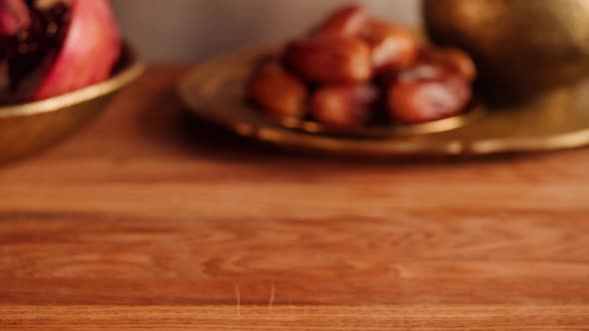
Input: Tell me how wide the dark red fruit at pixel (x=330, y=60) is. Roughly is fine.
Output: ~21 mm.
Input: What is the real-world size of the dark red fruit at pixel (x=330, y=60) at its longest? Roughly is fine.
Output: ~40 mm.
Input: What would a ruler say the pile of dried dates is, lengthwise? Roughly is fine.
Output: ~105 mm.
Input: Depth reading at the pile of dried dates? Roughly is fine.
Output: ~527 mm.
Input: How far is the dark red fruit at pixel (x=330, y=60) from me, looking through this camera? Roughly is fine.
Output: ~525 mm.
